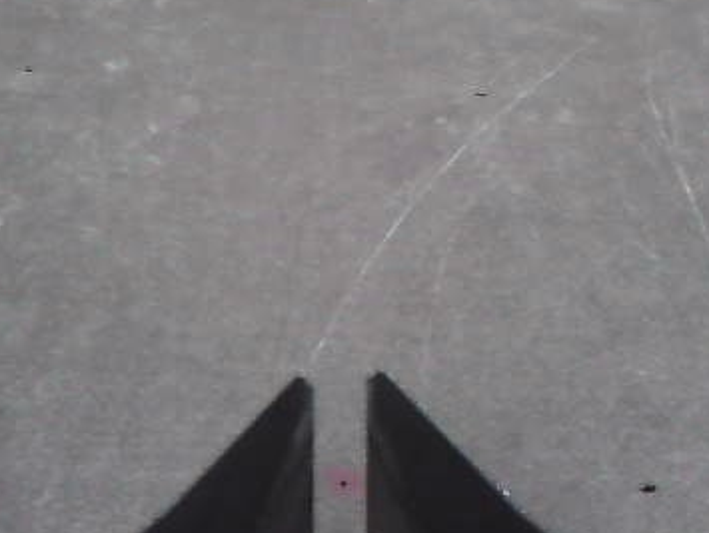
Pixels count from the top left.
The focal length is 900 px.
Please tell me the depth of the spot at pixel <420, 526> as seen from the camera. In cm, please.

about 8.6 centimeters

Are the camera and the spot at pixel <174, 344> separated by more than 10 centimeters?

yep

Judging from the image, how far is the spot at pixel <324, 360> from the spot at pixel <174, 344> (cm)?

about 4.9 centimeters

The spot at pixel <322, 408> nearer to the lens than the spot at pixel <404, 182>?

yep

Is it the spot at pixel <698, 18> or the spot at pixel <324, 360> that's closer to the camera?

the spot at pixel <324, 360>

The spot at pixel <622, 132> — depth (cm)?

about 45.0 centimeters

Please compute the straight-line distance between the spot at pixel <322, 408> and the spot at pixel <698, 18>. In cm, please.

about 44.2 centimeters

